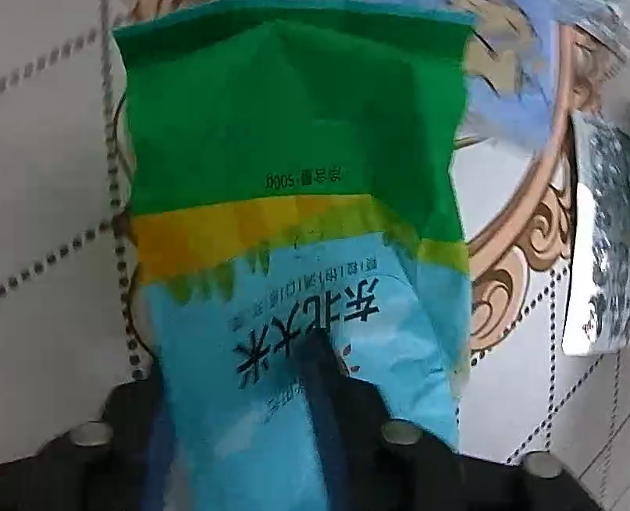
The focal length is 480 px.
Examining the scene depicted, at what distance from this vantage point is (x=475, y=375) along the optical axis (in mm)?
231

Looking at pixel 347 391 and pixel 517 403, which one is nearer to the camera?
pixel 347 391

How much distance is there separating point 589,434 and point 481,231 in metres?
0.171

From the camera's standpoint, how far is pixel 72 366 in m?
0.170

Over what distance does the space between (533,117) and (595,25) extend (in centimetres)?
11.9

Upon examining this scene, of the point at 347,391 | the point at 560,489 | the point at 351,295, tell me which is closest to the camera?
the point at 560,489

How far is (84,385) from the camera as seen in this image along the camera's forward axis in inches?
6.77

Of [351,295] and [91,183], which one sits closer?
[351,295]

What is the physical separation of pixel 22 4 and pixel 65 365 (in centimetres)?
15.7

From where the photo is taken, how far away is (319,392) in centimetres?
10.4

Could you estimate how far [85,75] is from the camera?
17.0 centimetres

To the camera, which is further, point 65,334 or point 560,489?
point 65,334

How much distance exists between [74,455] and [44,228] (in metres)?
0.124

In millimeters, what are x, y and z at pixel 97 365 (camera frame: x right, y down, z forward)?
(-85, 45, 174)

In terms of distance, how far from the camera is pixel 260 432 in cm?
12.2

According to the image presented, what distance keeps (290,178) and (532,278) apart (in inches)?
7.26

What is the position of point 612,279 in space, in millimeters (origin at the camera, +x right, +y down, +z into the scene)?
(195, 19, 271)

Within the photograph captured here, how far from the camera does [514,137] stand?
0.240 meters

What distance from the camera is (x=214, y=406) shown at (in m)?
0.117

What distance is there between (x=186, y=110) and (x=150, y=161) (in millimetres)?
15

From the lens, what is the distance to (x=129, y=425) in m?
0.086

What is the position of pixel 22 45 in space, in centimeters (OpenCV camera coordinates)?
(-12.1, -8.8, 16.0)

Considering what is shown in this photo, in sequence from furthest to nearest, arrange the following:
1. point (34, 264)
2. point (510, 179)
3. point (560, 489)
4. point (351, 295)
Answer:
1. point (510, 179)
2. point (34, 264)
3. point (351, 295)
4. point (560, 489)
